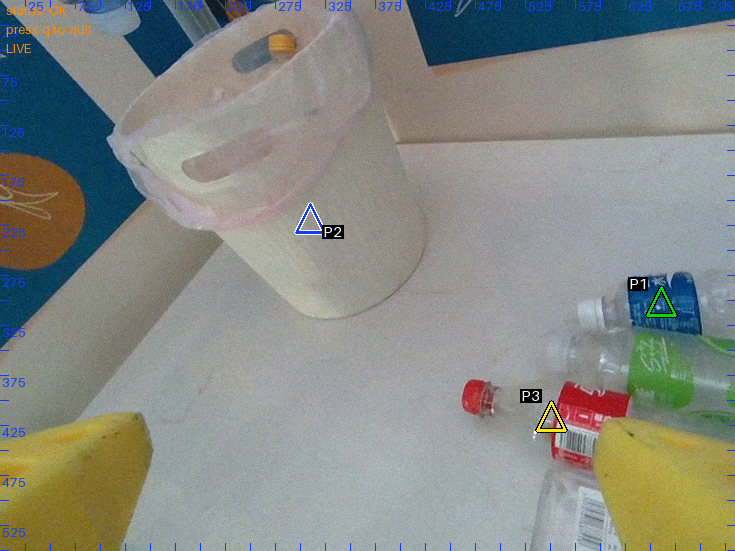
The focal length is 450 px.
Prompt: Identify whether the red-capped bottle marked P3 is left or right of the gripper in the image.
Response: right

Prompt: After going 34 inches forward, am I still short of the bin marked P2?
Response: No.

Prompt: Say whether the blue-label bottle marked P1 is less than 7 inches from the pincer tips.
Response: No.

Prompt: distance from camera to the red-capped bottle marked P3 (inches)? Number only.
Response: 13.5

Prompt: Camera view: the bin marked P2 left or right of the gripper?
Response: left

